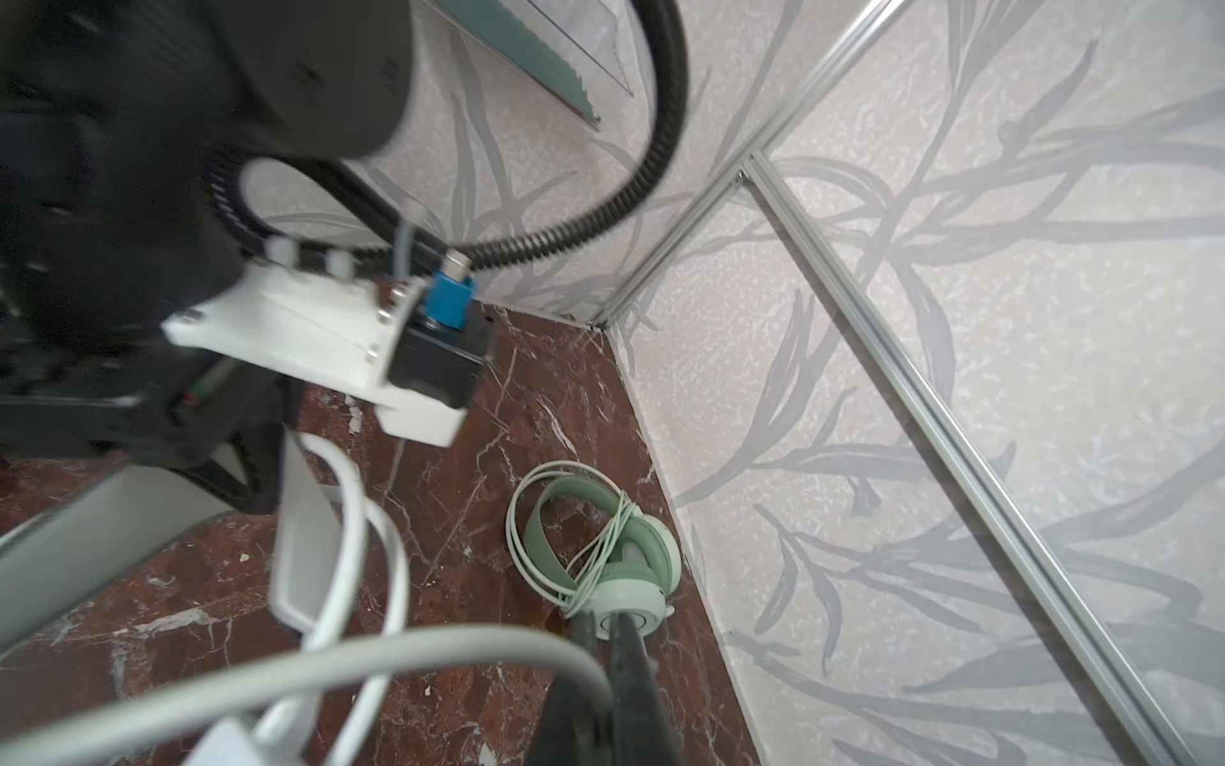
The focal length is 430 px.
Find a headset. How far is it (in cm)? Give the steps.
Location: (627, 578)
Opposite edges: (516, 489), (670, 614)
Size in the image = √((670 − 516)² + (614 − 489)²) = 198 px
True size ≈ 23.3 cm
Distance = focal length × true size ÷ size in the image = 430 × 23.3 ÷ 198 = 50.6 cm
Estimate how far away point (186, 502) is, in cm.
18.9
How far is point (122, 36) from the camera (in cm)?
7.2
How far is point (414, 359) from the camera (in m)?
0.151
